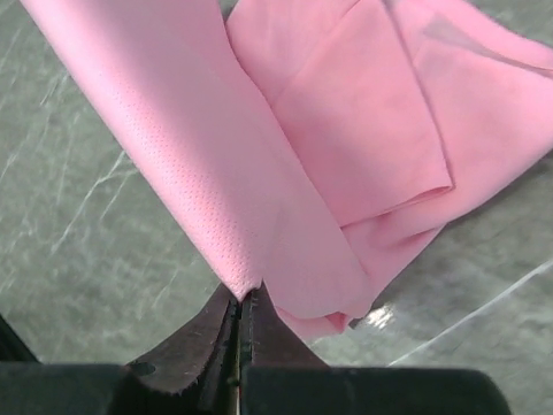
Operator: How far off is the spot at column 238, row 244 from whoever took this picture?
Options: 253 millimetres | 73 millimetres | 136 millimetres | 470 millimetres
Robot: 136 millimetres
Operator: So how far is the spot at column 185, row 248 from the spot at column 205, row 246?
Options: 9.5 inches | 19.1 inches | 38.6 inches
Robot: 9.5 inches
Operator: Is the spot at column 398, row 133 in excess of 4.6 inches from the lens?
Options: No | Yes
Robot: Yes
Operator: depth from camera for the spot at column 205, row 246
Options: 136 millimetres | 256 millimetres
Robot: 136 millimetres
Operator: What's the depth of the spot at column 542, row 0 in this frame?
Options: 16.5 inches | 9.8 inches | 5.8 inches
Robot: 9.8 inches
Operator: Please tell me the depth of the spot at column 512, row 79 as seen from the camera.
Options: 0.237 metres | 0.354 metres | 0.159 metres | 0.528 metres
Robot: 0.237 metres
